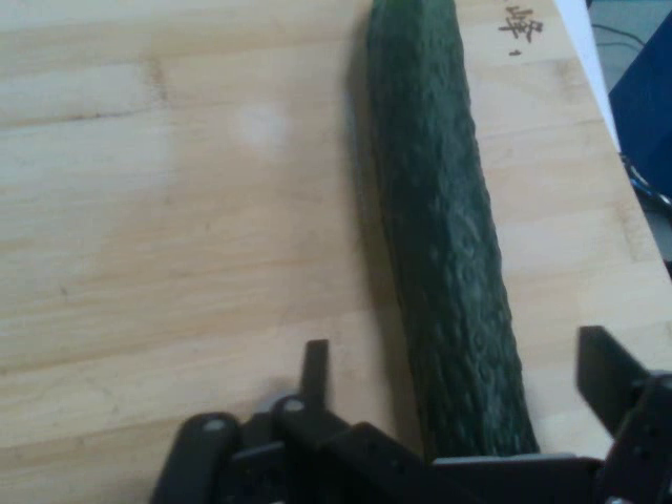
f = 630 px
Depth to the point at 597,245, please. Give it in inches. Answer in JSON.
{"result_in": 10}
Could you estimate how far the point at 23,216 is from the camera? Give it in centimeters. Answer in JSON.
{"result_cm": 23}
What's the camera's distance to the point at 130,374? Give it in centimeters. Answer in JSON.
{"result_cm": 21}
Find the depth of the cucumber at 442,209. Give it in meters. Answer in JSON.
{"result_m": 0.20}
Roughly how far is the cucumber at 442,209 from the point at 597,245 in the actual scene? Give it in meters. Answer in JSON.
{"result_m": 0.08}
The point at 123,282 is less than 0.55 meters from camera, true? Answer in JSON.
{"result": true}
